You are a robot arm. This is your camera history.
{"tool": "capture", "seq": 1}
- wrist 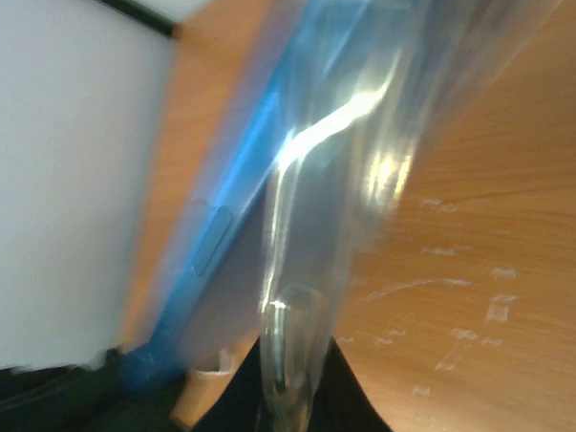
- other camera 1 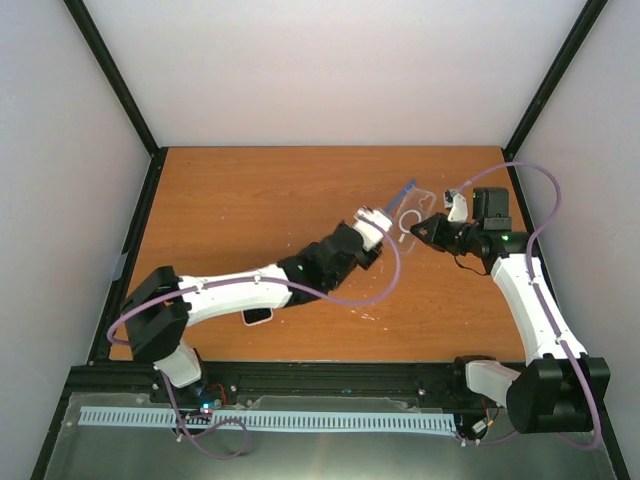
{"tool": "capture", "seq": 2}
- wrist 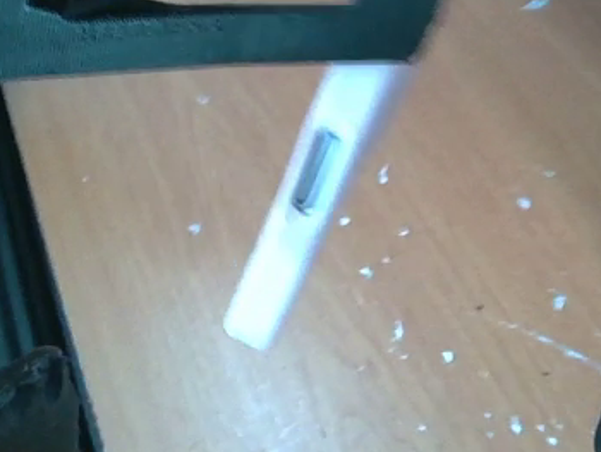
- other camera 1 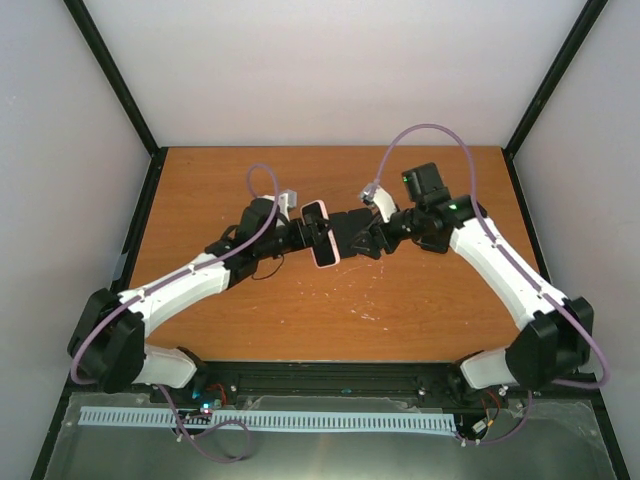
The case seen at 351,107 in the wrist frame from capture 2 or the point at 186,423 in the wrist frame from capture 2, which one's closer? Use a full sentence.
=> In the depth comparison of the point at 186,423 in the wrist frame from capture 2 and the case seen at 351,107 in the wrist frame from capture 2, the closer one is the case seen at 351,107 in the wrist frame from capture 2.
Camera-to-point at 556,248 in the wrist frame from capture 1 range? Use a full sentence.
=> The photo places the point at 556,248 in the wrist frame from capture 1 at a depth of 237 millimeters.
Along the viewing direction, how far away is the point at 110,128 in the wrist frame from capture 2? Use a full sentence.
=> The depth of the point at 110,128 in the wrist frame from capture 2 is 438 millimeters.
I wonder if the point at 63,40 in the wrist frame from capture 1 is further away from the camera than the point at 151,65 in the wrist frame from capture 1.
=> No.
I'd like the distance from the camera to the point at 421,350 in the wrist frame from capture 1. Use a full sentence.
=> The camera sees the point at 421,350 in the wrist frame from capture 1 at a depth of 289 millimeters.
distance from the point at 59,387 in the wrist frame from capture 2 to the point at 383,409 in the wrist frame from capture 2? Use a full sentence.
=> As the crow flies, the point at 59,387 in the wrist frame from capture 2 to the point at 383,409 in the wrist frame from capture 2 is 246 millimeters.
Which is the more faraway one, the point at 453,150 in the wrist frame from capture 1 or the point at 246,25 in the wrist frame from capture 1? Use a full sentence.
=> Given the point at 453,150 in the wrist frame from capture 1 and the point at 246,25 in the wrist frame from capture 1, the farther one from the lens is the point at 246,25 in the wrist frame from capture 1.
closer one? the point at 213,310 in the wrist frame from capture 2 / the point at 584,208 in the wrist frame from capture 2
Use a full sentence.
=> For the point at 213,310 in the wrist frame from capture 2 versus the point at 584,208 in the wrist frame from capture 2, closer to the camera is the point at 584,208 in the wrist frame from capture 2.
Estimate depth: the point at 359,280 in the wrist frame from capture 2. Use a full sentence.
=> The point at 359,280 in the wrist frame from capture 2 sits 340 millimeters from the camera.
